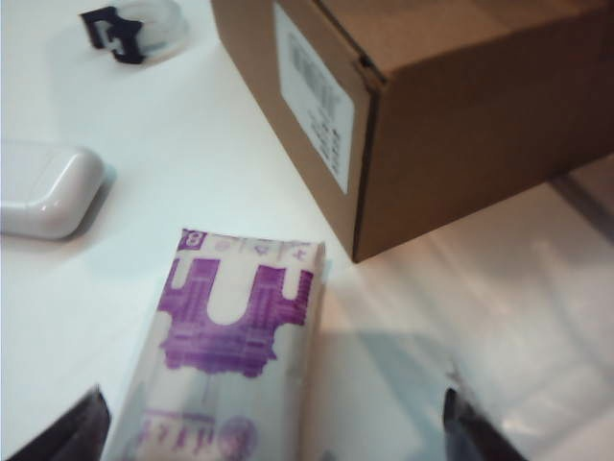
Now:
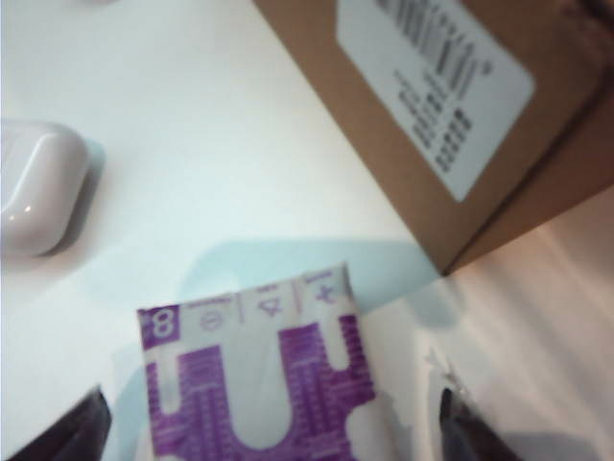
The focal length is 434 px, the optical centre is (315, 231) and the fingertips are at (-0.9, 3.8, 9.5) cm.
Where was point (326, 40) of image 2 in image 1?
[278, 96]
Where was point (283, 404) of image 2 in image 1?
[243, 304]
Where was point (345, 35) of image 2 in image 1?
[285, 90]
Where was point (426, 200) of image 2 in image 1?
[334, 200]
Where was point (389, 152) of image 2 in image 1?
[314, 170]
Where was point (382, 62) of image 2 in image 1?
[302, 106]
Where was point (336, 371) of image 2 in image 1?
[284, 298]
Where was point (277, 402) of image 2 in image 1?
[240, 302]
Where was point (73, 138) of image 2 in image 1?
[95, 158]
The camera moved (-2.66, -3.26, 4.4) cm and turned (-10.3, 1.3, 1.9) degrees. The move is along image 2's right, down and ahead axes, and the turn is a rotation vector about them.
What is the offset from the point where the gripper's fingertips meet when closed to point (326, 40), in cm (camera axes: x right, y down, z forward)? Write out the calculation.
Match in image 1: (278, 96)
Lens distortion: small
Without the rotation = (278, 96) rotated by (10.3, -1.3, -1.9) degrees = (259, 5)
Shift in x = 259 - 326 = -67 px
Pixels from centre = 259 - 315 = -56 px
Depth = (focal length × move right - pixels from centre × move ahead) / shift = (434 × (-2.66) - (-56) × 4.4) / (-67) = (-1154.44 - (-246.4)) / (-67) = -908.04 / (-67) = 13.6 cm
Right of the camera = (x - centre x) × depth / focal length = (326 - 315) × 13.6 / 434 = 0.3 cm
Down from the camera = (y - centre y) × depth / focal length = (40 - 231) × 13.6 / 434 = -6.0 cm
Offset = (right, down, depth) - fingertips = (0.3, -6.0, 13.6) - (-0.9, 3.8, 9.5) = (1.2, -9.8, 4.1) cm
Would the fingertips close on that exact spot? no
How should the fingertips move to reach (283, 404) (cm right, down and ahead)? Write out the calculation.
Match in image 1: (243, 304)
Lens distortion: small
Without the rotation = (243, 304) rotated by (10.3, -1.3, -1.9) degrees = (235, 228)
Shift in y = 228 - 404 = -176 px
Pixels from centre = 228 - 231 = -3 px
Depth = (focal length × move down - pixels from centre × move ahead) / shift = (434 × (-3.26) - (-3) × 4.4) / (-176) = (-1414.84 - (-13.2)) / (-176) = -1401.64 / (-176) = 8.0 cm
Right of the camera = (x - centre x) × depth / focal length = (283 - 315) × 8.0 / 434 = -0.6 cm
Down from the camera = (y - centre y) × depth / focal length = (404 - 231) × 8.0 / 434 = 3.2 cm
Offset = (right, down, depth) - fingertips = (-0.6, 3.2, 8.0) - (-0.9, 3.8, 9.5) = (0.3, -0.6, -1.5) cm
Would the fingertips close on that exact spot? maybe
